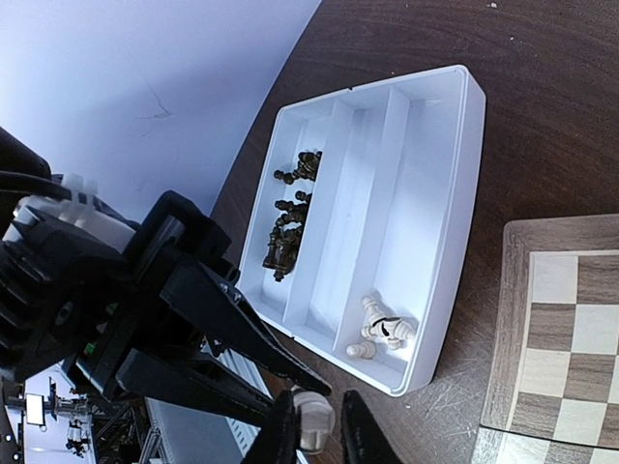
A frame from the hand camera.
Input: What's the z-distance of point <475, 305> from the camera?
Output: 22.9 centimetres
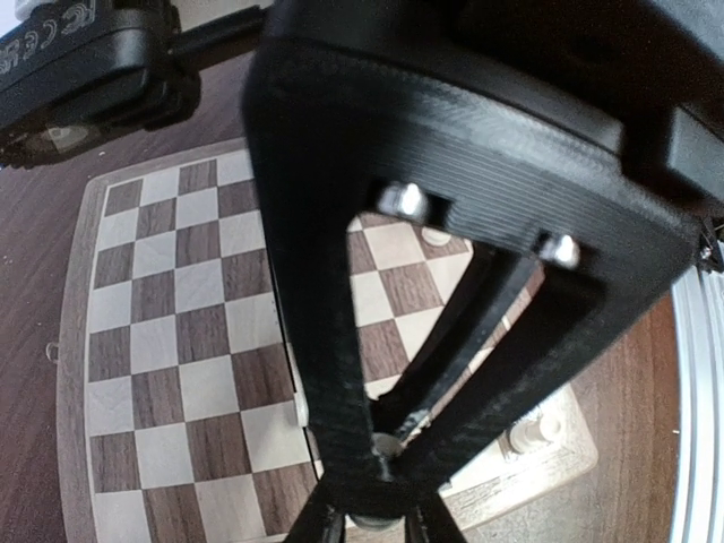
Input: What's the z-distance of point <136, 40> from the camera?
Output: 4.7 centimetres
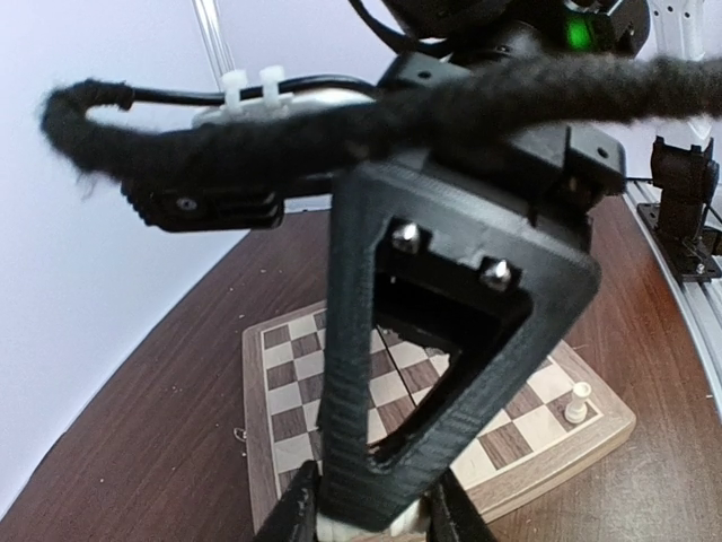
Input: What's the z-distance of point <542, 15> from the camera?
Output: 12.5 centimetres
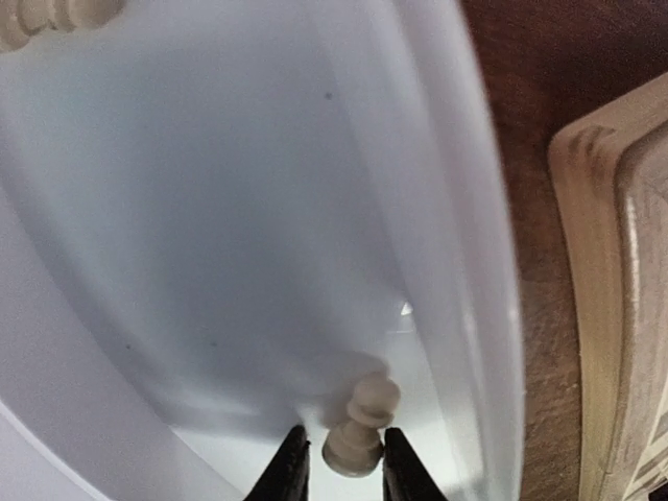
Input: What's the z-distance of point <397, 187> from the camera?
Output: 6.6 centimetres
